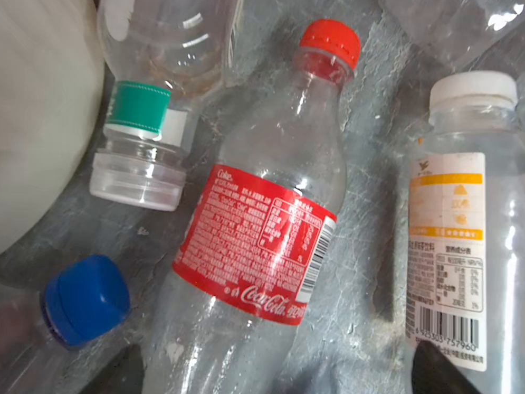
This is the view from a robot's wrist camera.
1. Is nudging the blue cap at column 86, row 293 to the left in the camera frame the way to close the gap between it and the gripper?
no
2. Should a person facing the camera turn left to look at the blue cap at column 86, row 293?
no
